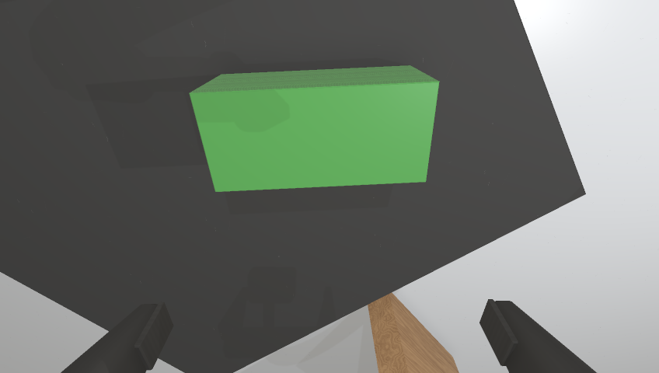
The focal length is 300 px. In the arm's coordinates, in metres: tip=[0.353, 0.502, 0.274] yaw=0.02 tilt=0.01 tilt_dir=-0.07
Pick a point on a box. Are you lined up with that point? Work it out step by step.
Box: pixel (316, 127)
Spot straight below the gripper: (323, 126)
Error right in the picture ≈ -0.006 m
Error up in the picture ≈ -0.001 m
Picture right, in the arm's axes = (cos(yaw), sin(yaw)) = (cos(0.02), sin(0.02)) = (1.000, 0.020)
Picture up, in the arm's axes = (-sin(yaw), cos(yaw)) = (-0.020, 1.000)
Move = error right · picture right + error up · picture up = -0.006 · (1.000, 0.020) + (-0.001) · (-0.020, 1.000) = (-0.006, -0.001) m
Target = tip + move = (0.353, 0.502) + (-0.006, -0.001) = (0.347, 0.501) m
Distance to move = √((-0.006)² + (-0.001)²) = 0.006 m
Lined up (within 0.02 m)? 0.006 < 0.02, so yes
